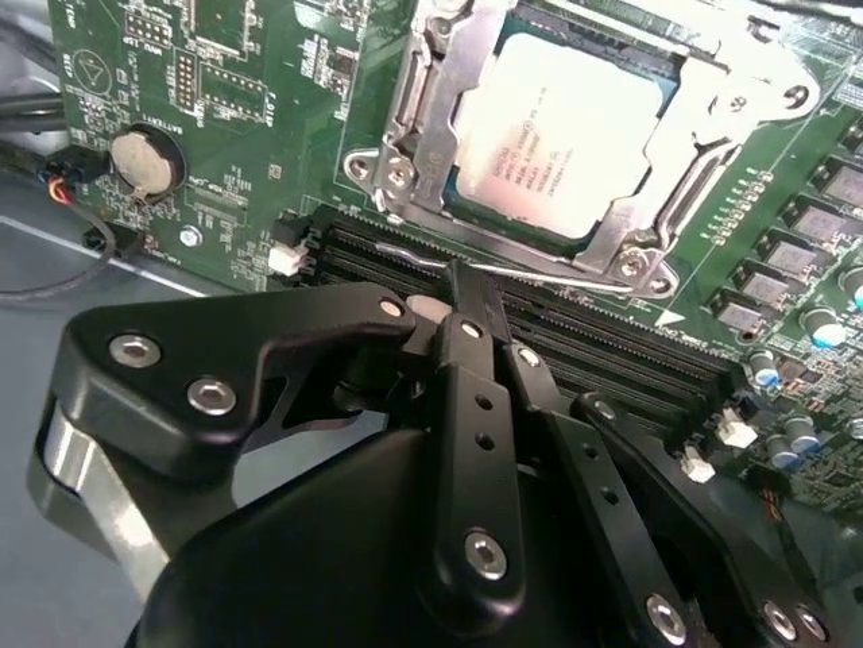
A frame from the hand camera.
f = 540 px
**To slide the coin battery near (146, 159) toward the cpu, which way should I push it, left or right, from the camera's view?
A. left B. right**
B

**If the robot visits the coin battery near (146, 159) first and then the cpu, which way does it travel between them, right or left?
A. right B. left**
A

